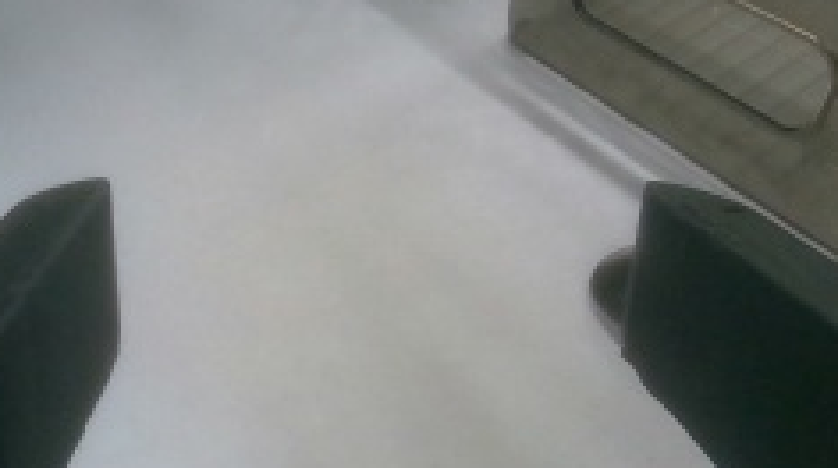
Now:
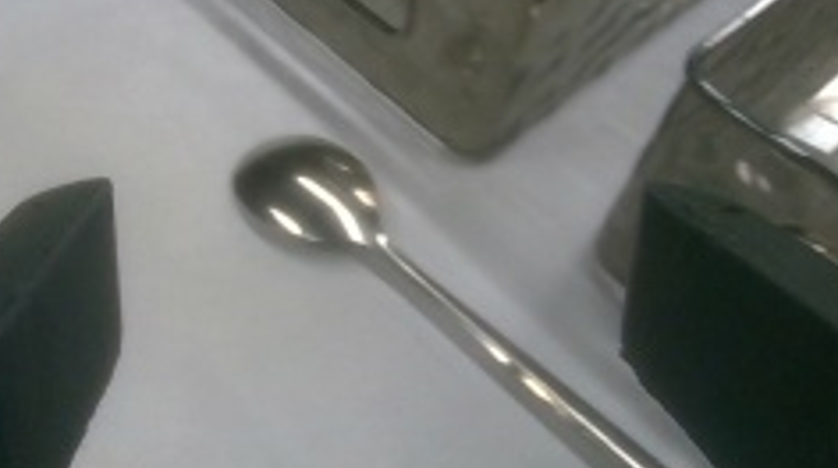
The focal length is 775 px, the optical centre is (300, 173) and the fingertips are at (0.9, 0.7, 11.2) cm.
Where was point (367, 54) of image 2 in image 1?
[724, 154]
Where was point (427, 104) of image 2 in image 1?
[815, 211]
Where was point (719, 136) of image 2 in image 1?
out of view
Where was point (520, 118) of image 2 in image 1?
out of view
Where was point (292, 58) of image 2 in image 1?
[627, 157]
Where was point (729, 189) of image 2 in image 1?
out of view
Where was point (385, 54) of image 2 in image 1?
[752, 154]
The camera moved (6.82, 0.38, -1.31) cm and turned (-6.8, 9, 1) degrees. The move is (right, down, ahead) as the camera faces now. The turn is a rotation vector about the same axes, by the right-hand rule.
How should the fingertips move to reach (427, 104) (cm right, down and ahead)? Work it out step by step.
In image 1: (815, 211)
Lens distortion: small
Without the rotation = (815, 211) rotated by (6.8, -9, -1) degrees = (655, 112)
Shift in x = 655 - 427 = 228 px
Pixels from centre = 655 - 300 = 355 px
Depth = (focal length × move right - pixels from centre × move ahead) / shift = (775 × 6.82 - 355 × (-1.31)) / 228 = (5285.5 - (-465.05)) / 228 = 5750.55 / 228 = 25.2 cm
Right of the camera = (x - centre x) × depth / focal length = (427 - 300) × 25.2 / 775 = 4.1 cm
Down from the camera = (y - centre y) × depth / focal length = (104 - 173) × 25.2 / 775 = -2.2 cm
From the fingertips = (right, down, depth) - fingertips = (4.1, -2.2, 25.2) - (0.9, 0.7, 11.2) = (3.2, -2.9, 14.0) cm
Is that point where the fingertips would close? no
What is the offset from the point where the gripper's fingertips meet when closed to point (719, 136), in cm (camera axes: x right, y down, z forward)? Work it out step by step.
In image 1: out of view, so can't triangulate
Depth ≈ 16.1 cm
Right of the camera = (x - centre x) × depth / focal length = (719 - 300) × 16.1 / 775 = 8.7 cm
Down from the camera = (y - centre y) × depth / focal length = (136 - 173) × 16.1 / 775 = -0.8 cm
From the fingertips = (right, down, depth) - fingertips = (8.7, -0.8, 16.1) - (0.9, 0.7, 11.2) = (7.8, -1.5, 4.9) cm
Is that point where the fingertips would close? no
